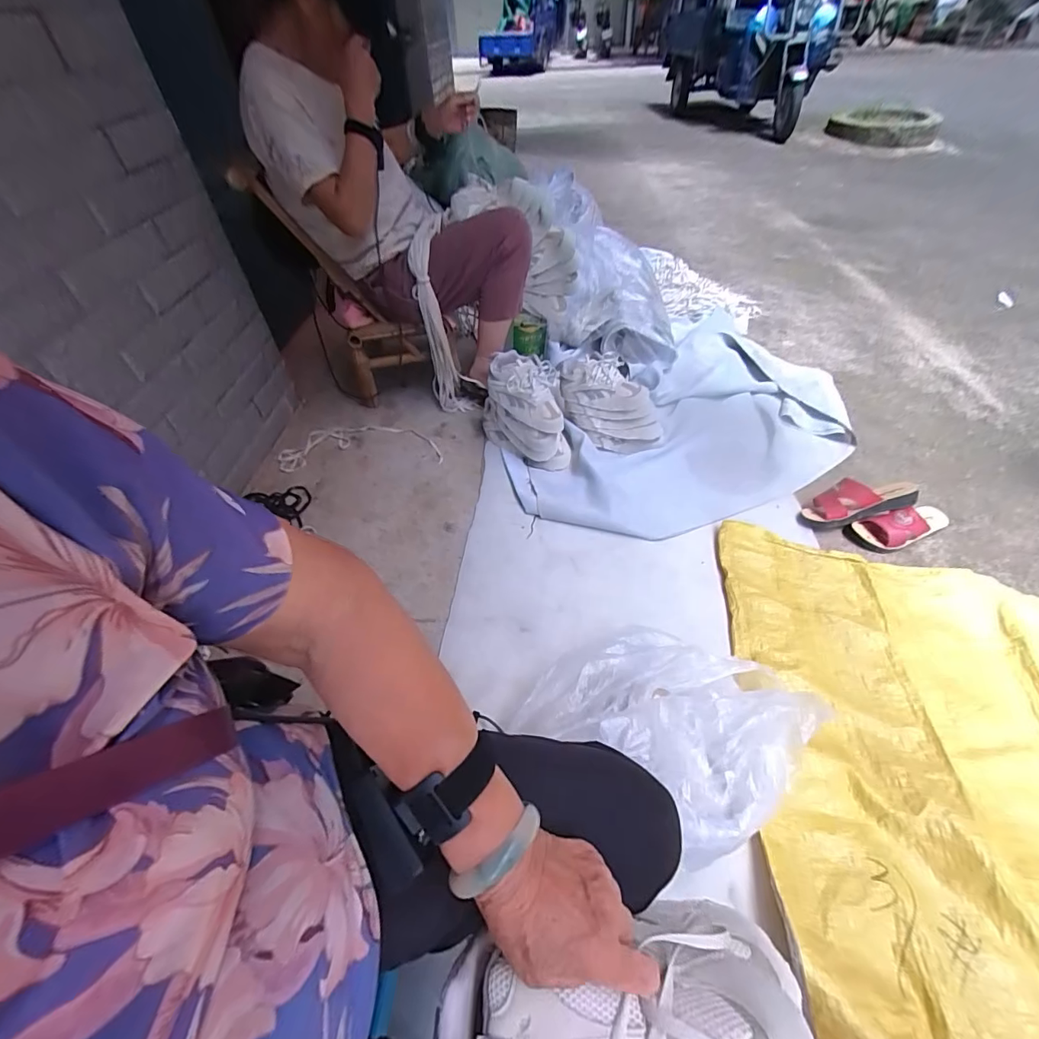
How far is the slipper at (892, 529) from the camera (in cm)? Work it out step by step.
Edge pixels: (856, 542), (946, 515)
True size parallel to the image plane ~ 21.2 cm
Apparent size = sqrt((946 - 856)**2 + (542 - 515)**2) = 94 px
Focal length ~ 470 px
Distance from the camera = focal length * true size / apparent size = 470 * 21.2 / 94 = 106.0 cm
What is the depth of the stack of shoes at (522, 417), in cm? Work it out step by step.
Edge pixels: (513, 349), (532, 466)
True size parallel to the image plane ~ 29.6 cm
Apparent size = sqrt((532 - 513)**2 + (466 - 349)**2) = 119 px
Distance from the camera = focal length * true size / apparent size = 470 * 29.6 / 119 = 116.9 cm
